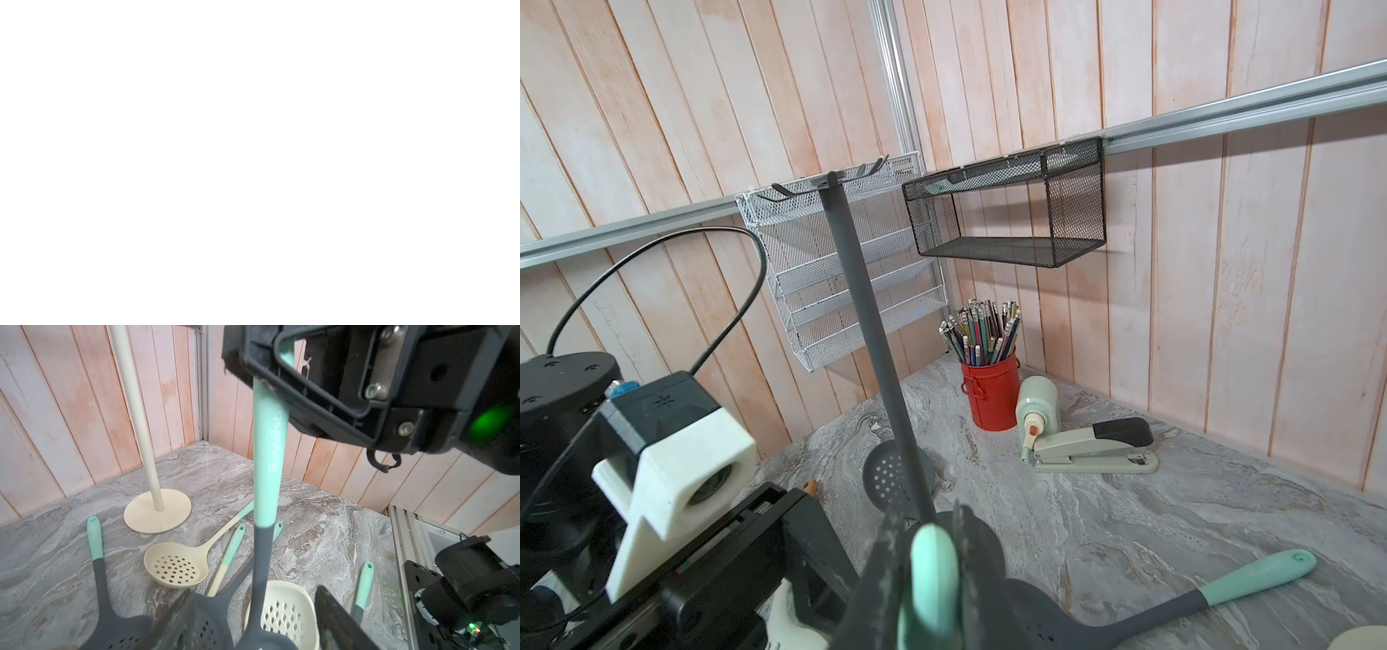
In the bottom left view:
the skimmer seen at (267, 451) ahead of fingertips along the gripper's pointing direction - 25 millimeters.
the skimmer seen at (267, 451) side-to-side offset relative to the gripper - Right: 6 millimeters.
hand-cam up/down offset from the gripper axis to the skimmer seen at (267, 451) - Up: 64 millimeters.
